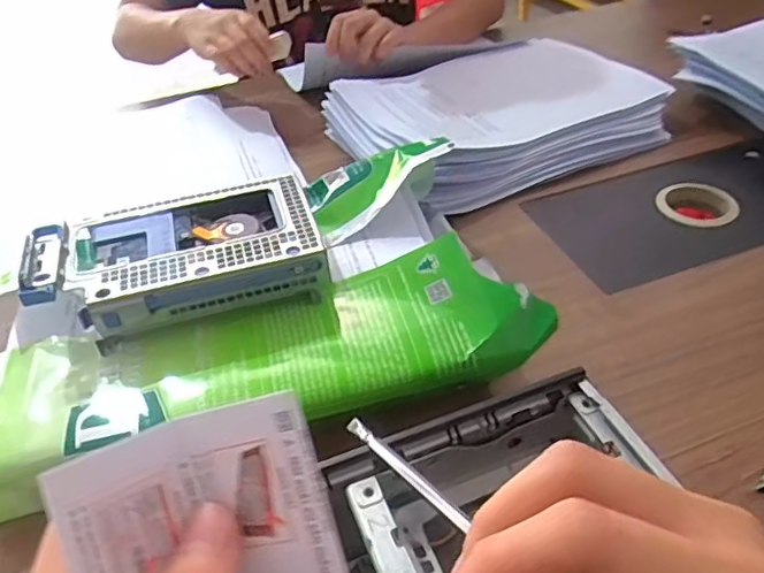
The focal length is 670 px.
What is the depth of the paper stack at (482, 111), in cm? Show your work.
Opposite edges: (350, 154), (673, 87)
Real size: about 37.5 cm
Size in the image = sqrt((673 - 350)^2 + (154 - 87)^2) = 330 px
Depth = focal length * real size / size in the image = 670 * 37.5 / 330 = 76.1 cm
